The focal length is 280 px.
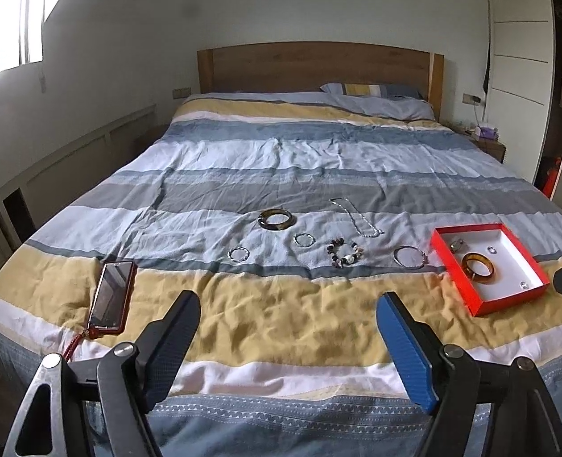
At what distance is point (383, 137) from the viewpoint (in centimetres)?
117.4

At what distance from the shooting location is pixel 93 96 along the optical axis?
1.265 metres

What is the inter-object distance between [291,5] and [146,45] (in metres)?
1.186

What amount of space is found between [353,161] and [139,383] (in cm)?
92.1

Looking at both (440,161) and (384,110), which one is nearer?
(440,161)

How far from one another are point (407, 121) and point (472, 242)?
1.273 metres

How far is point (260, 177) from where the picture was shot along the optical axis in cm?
80.1

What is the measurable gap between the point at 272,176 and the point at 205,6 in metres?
1.774

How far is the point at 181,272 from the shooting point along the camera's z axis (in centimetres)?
47.3

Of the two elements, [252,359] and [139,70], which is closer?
[252,359]

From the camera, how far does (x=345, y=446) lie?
0.209 meters

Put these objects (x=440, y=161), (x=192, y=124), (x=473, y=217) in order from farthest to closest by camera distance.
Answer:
(x=192, y=124) > (x=440, y=161) > (x=473, y=217)

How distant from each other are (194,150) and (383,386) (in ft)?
3.435

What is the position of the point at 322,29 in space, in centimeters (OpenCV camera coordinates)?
(29.1, -142.7, 158.5)

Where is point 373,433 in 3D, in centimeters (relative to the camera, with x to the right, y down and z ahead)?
(9.6, 22.1, 22.2)

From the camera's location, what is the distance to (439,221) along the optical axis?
57.6cm

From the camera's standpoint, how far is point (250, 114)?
58.61 inches

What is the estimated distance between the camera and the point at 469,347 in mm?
304

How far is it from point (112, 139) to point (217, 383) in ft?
5.999

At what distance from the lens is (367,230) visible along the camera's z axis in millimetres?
563

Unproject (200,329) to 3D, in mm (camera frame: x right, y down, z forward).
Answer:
(-119, 148, 374)

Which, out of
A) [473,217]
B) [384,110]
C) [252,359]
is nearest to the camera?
[252,359]
